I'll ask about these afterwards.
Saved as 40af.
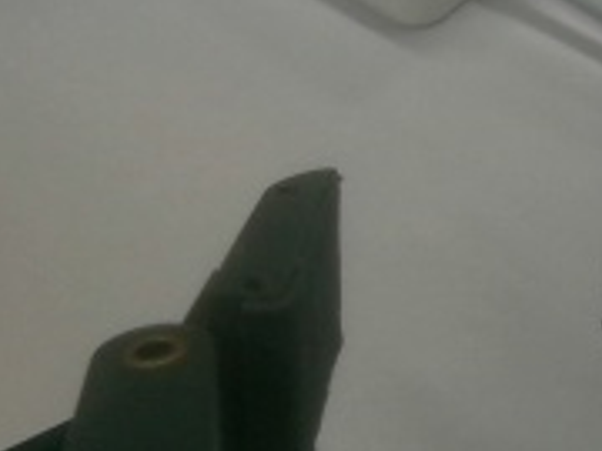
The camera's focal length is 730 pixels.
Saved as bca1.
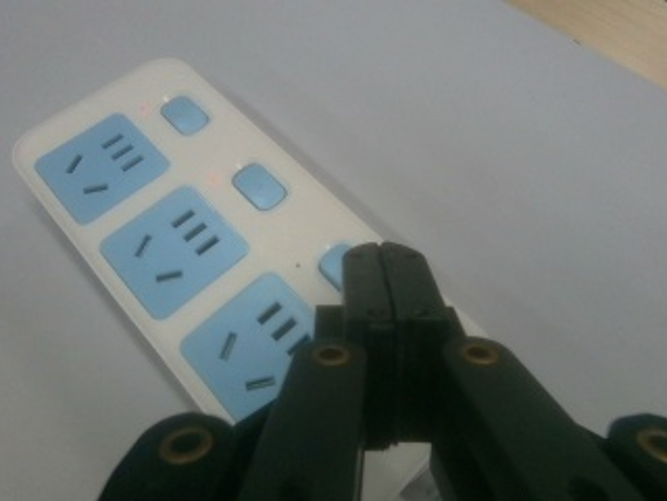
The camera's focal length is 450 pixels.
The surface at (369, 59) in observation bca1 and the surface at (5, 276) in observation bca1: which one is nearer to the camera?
the surface at (5, 276) in observation bca1
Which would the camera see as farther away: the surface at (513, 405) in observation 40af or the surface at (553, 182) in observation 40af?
the surface at (553, 182) in observation 40af
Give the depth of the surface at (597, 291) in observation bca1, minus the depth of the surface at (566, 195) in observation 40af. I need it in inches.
-1.1 in
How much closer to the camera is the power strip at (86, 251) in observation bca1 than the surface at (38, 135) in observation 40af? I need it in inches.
4.6 in
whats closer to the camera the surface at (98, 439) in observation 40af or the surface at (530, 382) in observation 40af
the surface at (98, 439) in observation 40af
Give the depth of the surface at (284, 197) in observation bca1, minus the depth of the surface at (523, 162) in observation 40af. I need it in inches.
-2.2 in
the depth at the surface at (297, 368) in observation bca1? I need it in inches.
approximately 2.7 in
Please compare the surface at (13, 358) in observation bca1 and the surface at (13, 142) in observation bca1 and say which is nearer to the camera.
the surface at (13, 358) in observation bca1
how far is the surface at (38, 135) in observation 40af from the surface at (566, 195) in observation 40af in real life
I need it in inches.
approximately 6.8 in
